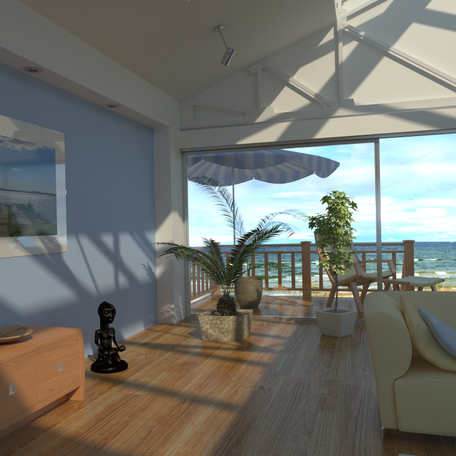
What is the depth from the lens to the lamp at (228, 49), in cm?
477.1
